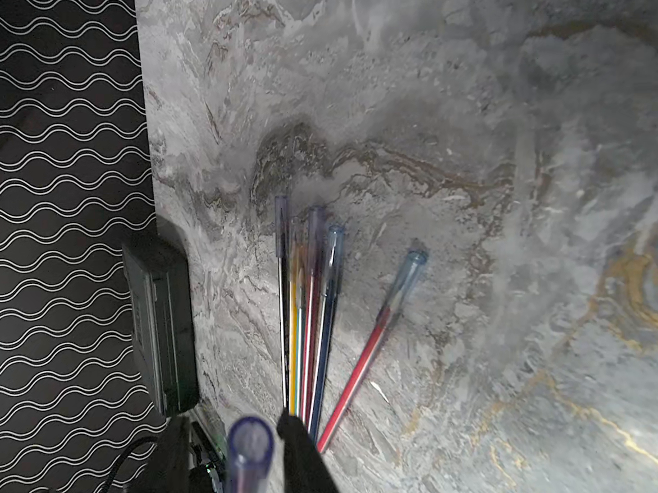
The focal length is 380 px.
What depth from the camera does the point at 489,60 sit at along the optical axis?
0.560ft

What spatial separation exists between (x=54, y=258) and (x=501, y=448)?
67.5 centimetres

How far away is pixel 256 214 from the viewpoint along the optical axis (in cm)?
33.9

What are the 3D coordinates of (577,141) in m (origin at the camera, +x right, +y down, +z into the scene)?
(0.083, -0.035, 0.155)

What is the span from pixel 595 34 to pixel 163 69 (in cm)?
49.5

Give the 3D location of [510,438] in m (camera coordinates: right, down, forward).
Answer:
(0.075, 0.078, 0.193)

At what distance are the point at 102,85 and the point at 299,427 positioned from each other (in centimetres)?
70.3

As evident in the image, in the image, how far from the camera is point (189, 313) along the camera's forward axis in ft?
1.709

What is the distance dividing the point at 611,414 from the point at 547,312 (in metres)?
0.035

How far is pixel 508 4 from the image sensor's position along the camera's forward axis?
0.531ft

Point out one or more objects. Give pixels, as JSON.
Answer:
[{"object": "clear tube", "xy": [246, 478]}]

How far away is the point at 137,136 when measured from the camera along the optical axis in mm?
636

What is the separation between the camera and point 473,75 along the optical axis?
0.177m

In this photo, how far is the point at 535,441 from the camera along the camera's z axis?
18.6 cm

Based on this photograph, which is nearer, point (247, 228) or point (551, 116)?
point (551, 116)

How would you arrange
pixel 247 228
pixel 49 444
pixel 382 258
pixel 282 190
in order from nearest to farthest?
pixel 382 258, pixel 282 190, pixel 247 228, pixel 49 444

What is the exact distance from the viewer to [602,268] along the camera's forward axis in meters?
0.157

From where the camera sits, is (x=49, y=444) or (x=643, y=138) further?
(x=49, y=444)
